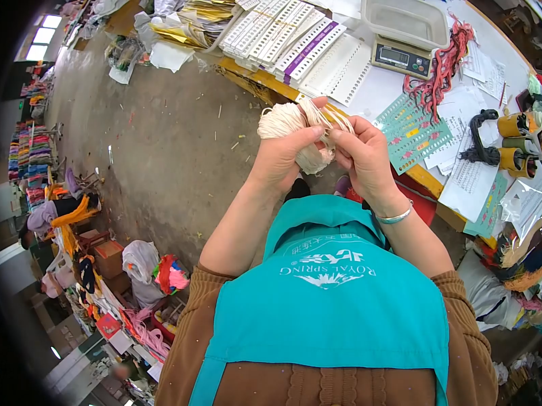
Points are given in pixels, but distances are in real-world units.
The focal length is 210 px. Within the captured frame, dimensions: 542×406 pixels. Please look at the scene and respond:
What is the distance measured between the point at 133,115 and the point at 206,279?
2.270 m

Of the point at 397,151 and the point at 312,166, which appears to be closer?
the point at 312,166

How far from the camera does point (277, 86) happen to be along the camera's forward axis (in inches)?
24.35

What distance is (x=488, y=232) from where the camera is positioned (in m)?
0.466

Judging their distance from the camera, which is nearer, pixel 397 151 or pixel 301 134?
pixel 301 134

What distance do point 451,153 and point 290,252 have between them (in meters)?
0.622

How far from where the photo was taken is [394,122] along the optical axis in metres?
0.522

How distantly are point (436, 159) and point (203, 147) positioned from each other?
4.847 feet

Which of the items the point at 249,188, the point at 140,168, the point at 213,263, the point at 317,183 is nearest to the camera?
the point at 249,188

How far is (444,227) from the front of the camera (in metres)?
1.008

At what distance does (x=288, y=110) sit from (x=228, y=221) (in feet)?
0.593

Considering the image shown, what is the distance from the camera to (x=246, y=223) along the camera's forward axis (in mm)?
309

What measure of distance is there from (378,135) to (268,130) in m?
0.148

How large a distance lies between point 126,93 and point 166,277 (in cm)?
200.0

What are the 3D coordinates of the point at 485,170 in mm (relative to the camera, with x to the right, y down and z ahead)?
(751, -112, 431)

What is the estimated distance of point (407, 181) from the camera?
0.690 meters

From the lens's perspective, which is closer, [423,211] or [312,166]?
[312,166]

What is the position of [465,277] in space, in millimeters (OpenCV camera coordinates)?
(1357, 559, 929)

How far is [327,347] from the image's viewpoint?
5.45 inches

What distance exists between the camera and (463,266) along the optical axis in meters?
0.993

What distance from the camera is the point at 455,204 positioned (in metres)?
0.502

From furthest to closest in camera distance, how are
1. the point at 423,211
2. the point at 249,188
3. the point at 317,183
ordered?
the point at 317,183
the point at 423,211
the point at 249,188

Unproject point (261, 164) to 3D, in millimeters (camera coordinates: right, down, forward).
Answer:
(-14, -50, 272)
